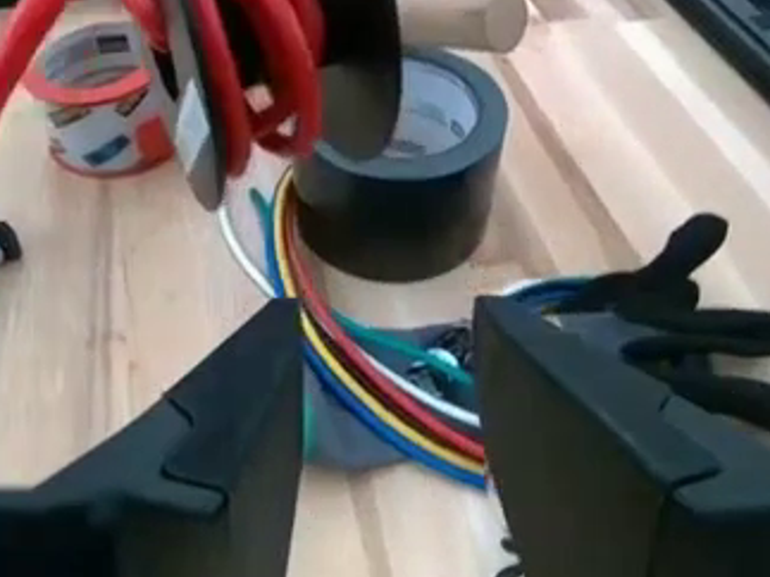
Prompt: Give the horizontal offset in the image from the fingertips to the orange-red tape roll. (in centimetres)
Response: Taken left-right from the claw, the orange-red tape roll is located 13.2 centimeters left.

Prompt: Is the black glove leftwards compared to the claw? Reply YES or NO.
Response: NO

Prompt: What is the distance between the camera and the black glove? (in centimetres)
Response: Along the camera's viewing axis, the black glove is 33.3 centimeters out.

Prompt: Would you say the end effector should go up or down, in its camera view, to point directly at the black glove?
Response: In the camera picture, the jaws need to travel toward the black glove by going down.

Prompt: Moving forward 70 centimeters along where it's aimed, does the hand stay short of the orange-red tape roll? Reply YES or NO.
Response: NO

